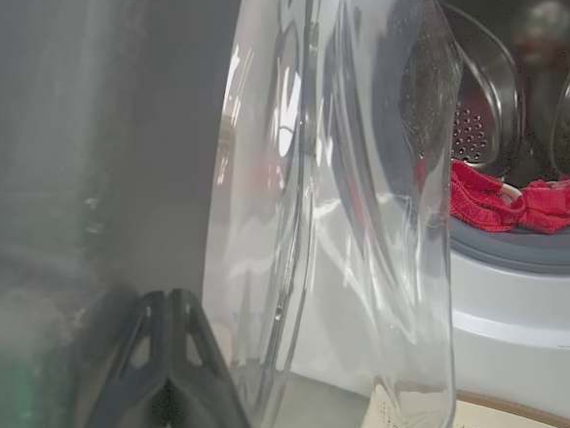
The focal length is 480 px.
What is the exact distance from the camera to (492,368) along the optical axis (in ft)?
1.846

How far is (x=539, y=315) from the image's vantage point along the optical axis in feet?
1.761

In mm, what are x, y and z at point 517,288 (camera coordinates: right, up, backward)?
(225, -74, -531)

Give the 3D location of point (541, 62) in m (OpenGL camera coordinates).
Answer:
(0.347, 0.208, -0.752)

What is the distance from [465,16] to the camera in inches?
29.55

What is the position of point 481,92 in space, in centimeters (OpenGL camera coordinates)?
(28.5, 18.1, -79.4)

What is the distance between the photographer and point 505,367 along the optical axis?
0.557 metres

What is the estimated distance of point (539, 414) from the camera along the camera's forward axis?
1.847ft

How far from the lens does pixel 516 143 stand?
2.632 feet

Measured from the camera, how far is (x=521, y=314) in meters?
0.541

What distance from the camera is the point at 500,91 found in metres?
0.787

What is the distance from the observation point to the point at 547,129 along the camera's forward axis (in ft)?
2.556
